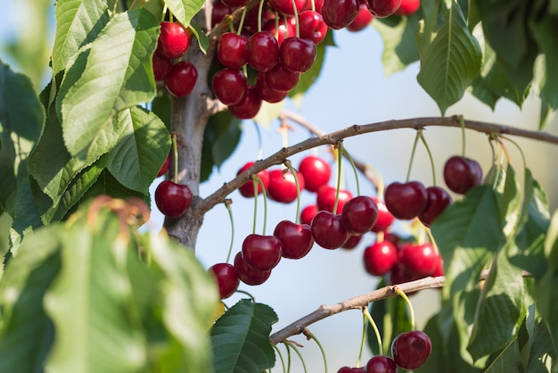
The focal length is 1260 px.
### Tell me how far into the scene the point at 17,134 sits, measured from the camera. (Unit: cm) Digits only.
70.1

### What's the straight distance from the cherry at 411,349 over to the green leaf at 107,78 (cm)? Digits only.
22.2

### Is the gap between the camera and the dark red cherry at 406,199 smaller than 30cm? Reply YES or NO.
NO

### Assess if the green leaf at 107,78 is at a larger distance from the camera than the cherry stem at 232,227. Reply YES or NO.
NO

